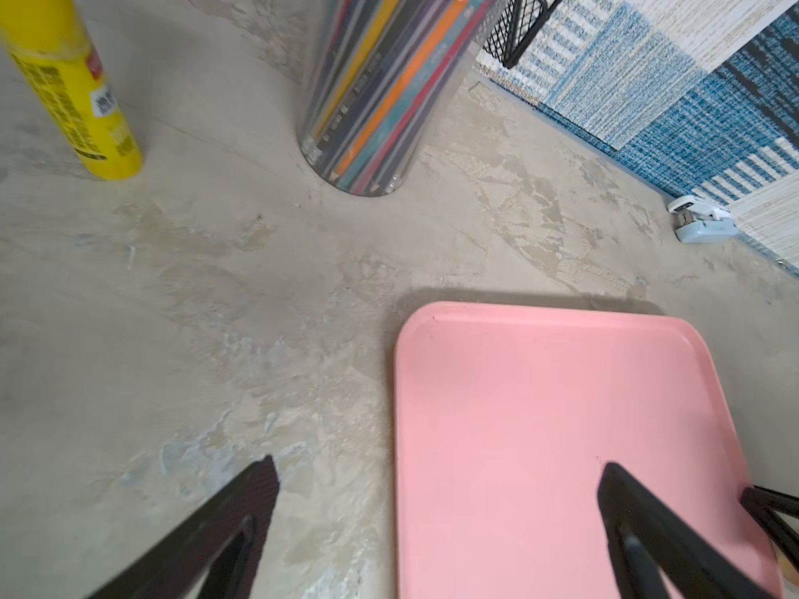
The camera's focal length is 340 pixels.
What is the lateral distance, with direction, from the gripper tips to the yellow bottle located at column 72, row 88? left: 141 millimetres
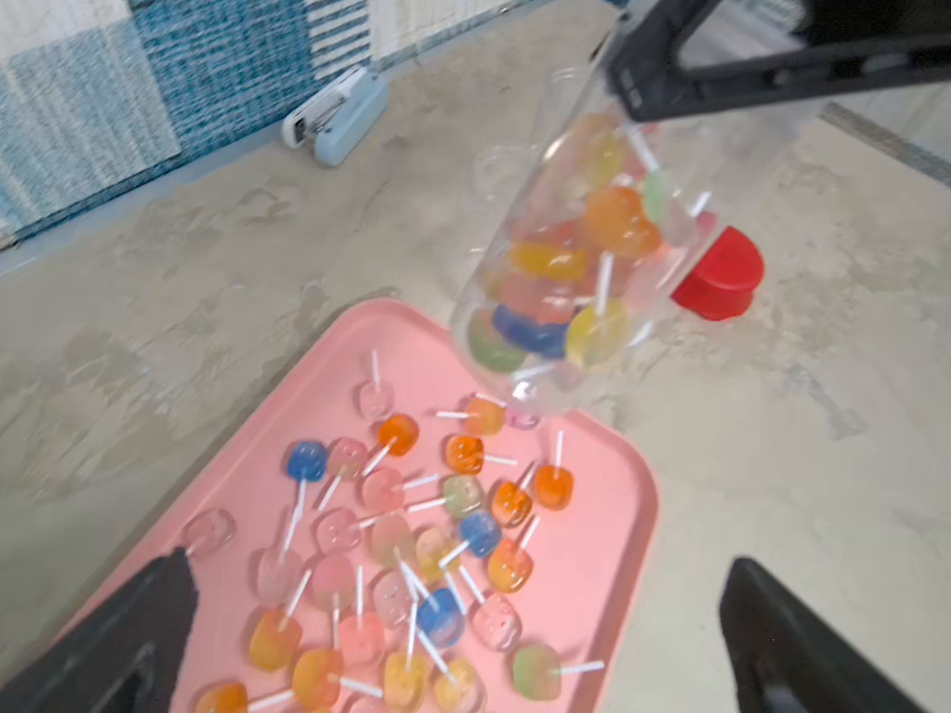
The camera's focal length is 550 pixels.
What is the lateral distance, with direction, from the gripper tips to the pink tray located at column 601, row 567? right: 76 millimetres
